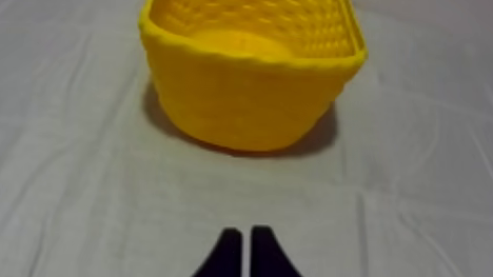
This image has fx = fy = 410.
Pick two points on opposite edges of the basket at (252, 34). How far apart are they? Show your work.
True size: about 15.9 cm
Edge pixels: (148, 58), (365, 58)
Apparent size = 365 - 148 = 217 px
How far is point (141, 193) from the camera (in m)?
0.29
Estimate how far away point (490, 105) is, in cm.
47.5
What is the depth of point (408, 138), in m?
0.39
